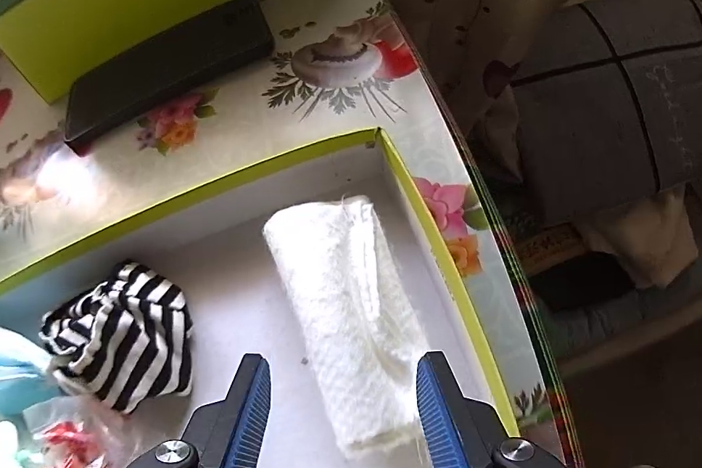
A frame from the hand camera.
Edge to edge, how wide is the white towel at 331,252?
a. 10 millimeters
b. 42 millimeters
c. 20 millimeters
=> b
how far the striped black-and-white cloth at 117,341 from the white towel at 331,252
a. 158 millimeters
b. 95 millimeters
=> b
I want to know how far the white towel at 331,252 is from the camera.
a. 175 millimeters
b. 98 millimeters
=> a
